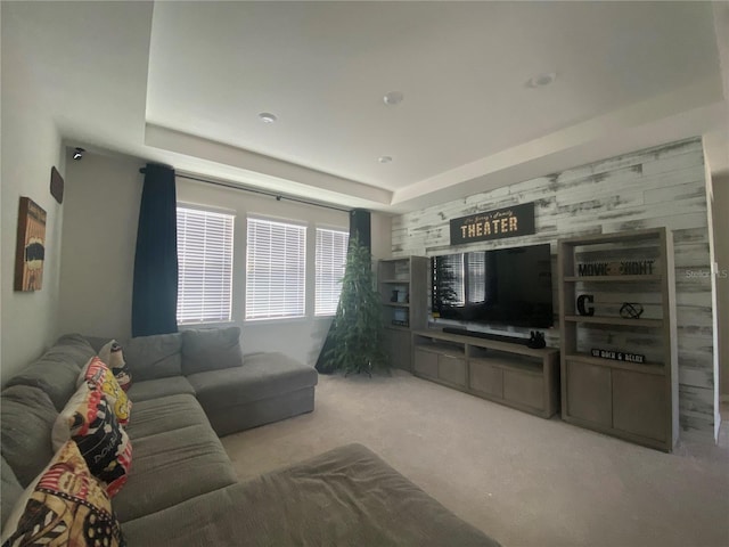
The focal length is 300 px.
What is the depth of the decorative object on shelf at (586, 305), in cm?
287.3
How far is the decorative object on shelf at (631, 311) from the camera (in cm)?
266.0
